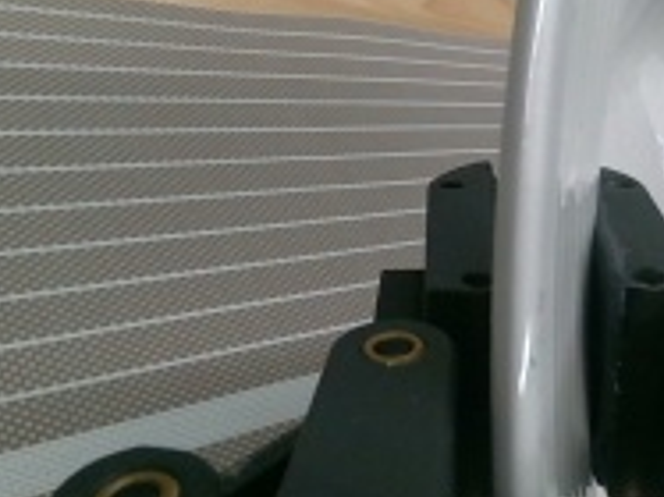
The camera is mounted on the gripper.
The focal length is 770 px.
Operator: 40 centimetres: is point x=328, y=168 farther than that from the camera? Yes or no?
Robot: no
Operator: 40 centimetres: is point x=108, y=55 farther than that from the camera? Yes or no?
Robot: no
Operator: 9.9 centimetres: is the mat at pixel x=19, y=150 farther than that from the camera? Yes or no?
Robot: yes
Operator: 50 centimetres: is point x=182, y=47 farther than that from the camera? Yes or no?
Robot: no
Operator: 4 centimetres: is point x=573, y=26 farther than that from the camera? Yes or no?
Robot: yes
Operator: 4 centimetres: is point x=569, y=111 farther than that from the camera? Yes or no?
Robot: yes
